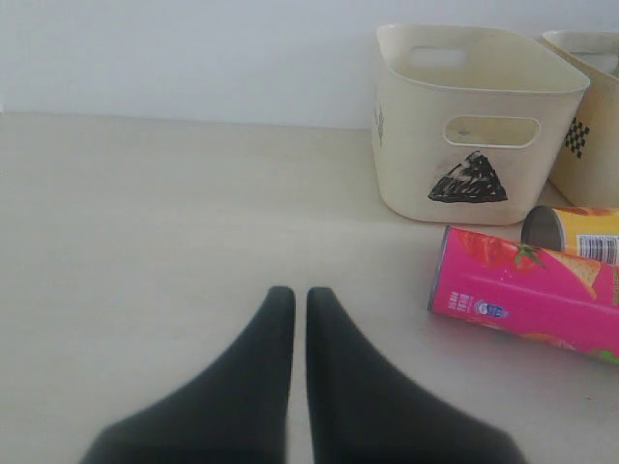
What's the spatial distance between the spot at 195,270 and the pink tube @ 527,301 (meters)? -> 0.258
What is the depth value of the pink tube @ 527,301 (meters)? -> 0.323
How far is the spot at 554,407 from me, looking through this camera (meters)? -> 0.312
camera to the spot at 539,444 distance pls
Report lengths in meters. -> 0.291
